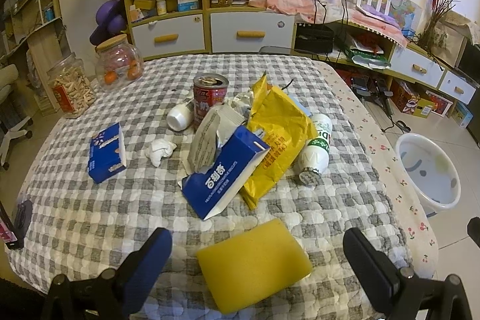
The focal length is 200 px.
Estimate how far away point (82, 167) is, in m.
0.240
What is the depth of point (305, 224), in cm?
21.2
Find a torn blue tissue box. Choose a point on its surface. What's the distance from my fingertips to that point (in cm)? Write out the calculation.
Where the fingertips would meet: at (256, 226), depth ~ 13.1 cm
Torn blue tissue box: at (225, 176), depth ~ 20.0 cm
Ahead = object depth - fingertip depth = 20.0 - 13.1 = 6.9 cm
Right of the fingertips ~ -3.1 cm
Down from the fingertips ~ -3.1 cm
Straight-line distance = sqrt(ahead**2 + right**2 + down**2) = sqrt(6.9**2 + (-3.1)**2 + (-3.1)**2) = 8.2 cm
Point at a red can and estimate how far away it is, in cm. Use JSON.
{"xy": [210, 91], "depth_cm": 23.3}
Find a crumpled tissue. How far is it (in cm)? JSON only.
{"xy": [160, 149], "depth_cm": 24.5}
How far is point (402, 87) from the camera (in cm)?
89.6
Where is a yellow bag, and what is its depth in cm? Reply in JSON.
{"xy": [281, 133], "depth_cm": 21.1}
